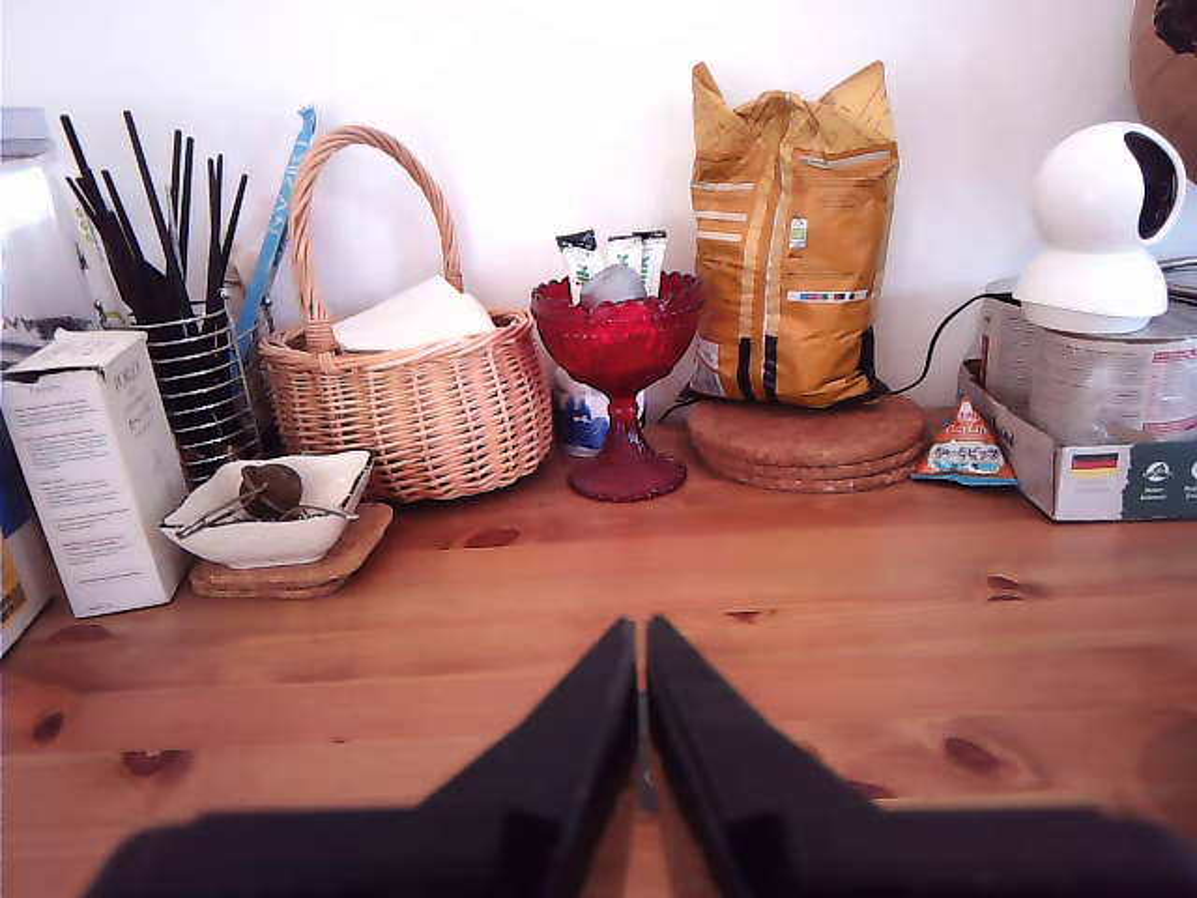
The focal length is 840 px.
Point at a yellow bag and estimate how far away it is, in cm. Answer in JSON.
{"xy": [788, 244], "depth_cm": 61.4}
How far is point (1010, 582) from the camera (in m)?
0.47
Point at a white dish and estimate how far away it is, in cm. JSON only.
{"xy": [272, 511], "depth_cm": 51.9}
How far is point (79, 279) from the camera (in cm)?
64.2
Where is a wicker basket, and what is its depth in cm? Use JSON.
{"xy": [404, 403], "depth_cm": 56.5}
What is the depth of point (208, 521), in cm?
50.5
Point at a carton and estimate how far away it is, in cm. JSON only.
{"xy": [98, 468], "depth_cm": 46.9}
